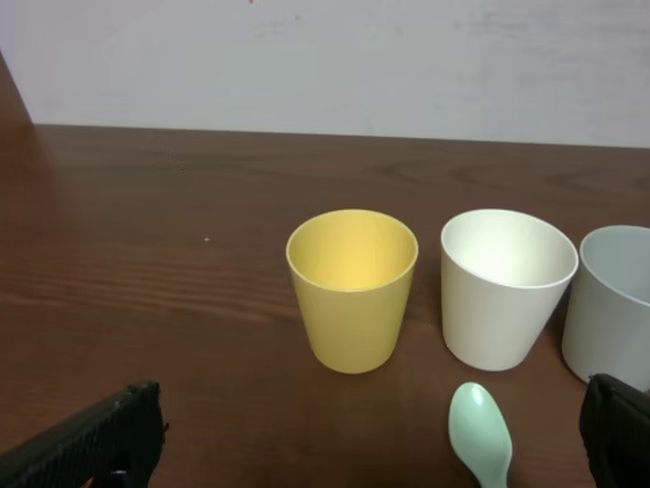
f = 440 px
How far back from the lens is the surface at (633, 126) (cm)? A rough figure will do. approx. 52 centimeters
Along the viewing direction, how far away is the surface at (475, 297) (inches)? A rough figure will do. approx. 9 inches
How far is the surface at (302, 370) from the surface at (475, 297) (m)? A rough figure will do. approx. 0.12 meters
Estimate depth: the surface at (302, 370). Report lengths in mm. approx. 286 millimeters
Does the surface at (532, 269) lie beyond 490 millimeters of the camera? no
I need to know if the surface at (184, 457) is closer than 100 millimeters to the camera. no
